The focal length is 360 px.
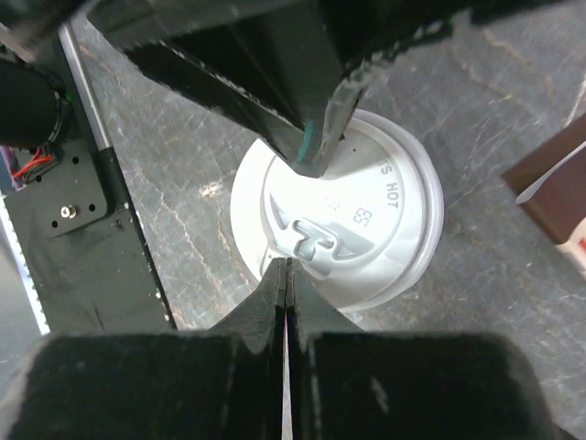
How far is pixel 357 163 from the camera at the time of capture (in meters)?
0.14

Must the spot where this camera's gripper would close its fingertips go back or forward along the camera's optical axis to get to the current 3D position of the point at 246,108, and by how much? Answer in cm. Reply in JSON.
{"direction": "back", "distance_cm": 3.6}

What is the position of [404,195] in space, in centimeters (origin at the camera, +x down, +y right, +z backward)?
(-1.0, 4.3, -13.7)

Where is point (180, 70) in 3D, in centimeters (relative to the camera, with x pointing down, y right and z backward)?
(-4.1, -3.0, -9.7)

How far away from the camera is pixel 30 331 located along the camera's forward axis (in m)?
0.32

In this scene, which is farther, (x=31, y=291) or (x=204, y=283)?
(x=31, y=291)

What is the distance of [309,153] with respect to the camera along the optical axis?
119 mm

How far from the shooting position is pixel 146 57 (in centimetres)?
9.1

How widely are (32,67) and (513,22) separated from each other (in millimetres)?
340

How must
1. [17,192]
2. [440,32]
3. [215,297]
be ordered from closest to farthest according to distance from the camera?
[440,32], [215,297], [17,192]

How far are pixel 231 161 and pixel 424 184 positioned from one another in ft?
0.52

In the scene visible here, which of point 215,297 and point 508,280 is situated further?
point 215,297

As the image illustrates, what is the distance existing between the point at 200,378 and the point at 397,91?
0.23 metres

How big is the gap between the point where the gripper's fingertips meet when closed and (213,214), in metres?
0.14

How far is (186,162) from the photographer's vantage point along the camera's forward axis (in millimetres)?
271

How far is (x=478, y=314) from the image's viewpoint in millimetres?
230

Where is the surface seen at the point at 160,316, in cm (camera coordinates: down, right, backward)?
(7.6, -10.4, -28.5)

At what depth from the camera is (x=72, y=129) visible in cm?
28.3

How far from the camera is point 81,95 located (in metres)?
0.29

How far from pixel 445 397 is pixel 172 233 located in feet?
0.88

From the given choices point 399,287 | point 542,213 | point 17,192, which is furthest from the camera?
point 17,192

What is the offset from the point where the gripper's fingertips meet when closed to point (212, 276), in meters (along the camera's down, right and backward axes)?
(0.022, -0.058, -0.124)

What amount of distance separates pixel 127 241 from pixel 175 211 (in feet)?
0.16

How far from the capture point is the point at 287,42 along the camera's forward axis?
7.4 cm

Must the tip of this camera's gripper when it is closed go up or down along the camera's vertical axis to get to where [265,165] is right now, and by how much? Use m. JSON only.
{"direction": "up", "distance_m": 0.044}

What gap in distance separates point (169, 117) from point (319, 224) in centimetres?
18.0

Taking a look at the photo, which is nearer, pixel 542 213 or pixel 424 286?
pixel 542 213
